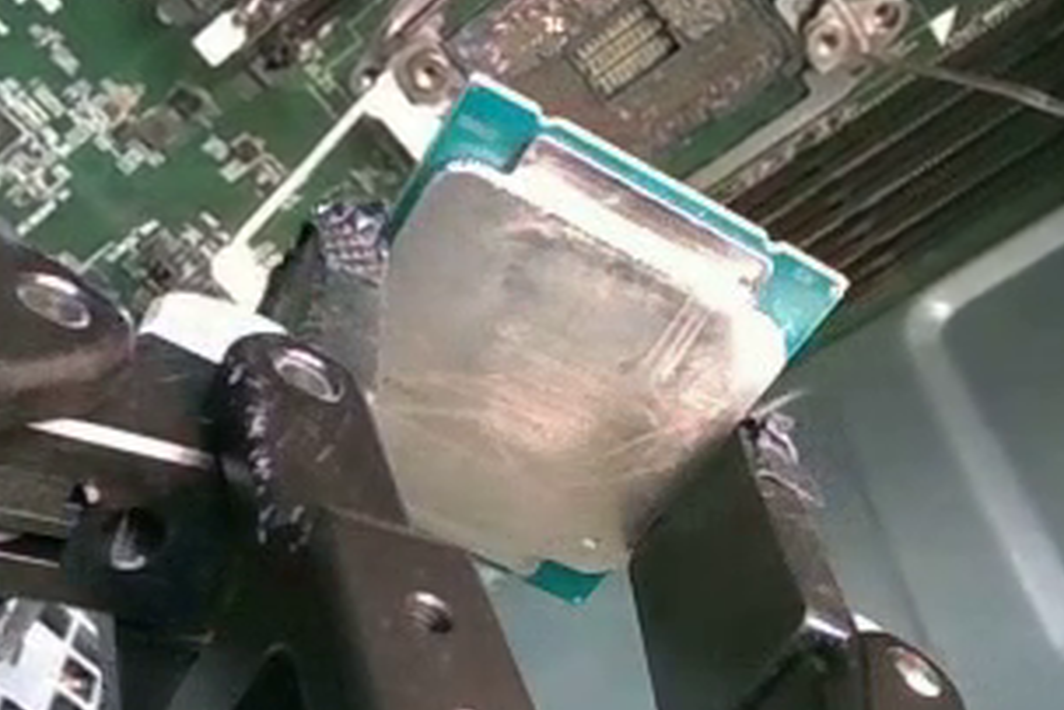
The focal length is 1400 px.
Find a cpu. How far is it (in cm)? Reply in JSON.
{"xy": [575, 379], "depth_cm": 14.5}
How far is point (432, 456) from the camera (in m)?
0.152
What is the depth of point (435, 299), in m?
0.140
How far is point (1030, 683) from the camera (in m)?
0.235
